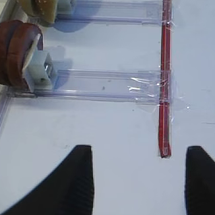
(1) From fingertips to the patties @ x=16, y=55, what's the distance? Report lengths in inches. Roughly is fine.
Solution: 8 in.
